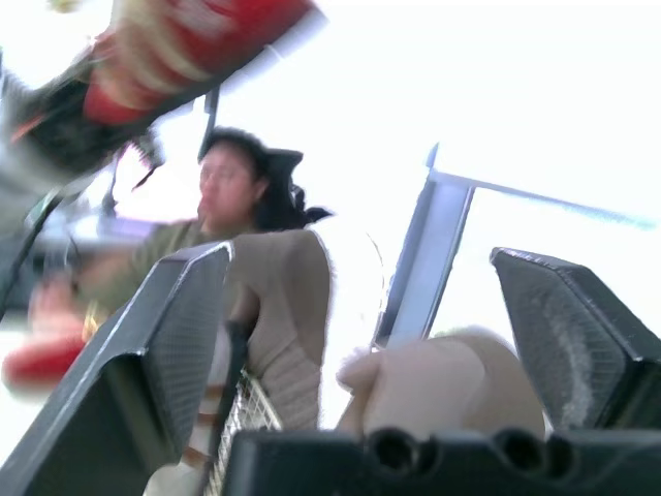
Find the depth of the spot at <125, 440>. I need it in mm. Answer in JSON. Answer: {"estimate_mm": 62}
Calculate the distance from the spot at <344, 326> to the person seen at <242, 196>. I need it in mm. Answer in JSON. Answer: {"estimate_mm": 683}
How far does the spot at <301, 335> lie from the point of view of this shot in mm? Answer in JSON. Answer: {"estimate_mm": 308}
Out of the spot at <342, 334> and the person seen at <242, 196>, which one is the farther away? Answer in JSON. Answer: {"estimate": "person seen at <242, 196>"}
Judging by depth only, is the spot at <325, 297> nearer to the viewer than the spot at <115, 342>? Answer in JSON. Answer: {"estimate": false}
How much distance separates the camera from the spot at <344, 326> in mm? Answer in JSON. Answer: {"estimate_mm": 318}
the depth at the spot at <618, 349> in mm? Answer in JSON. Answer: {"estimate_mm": 61}
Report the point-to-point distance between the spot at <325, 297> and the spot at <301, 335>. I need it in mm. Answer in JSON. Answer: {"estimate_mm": 35}
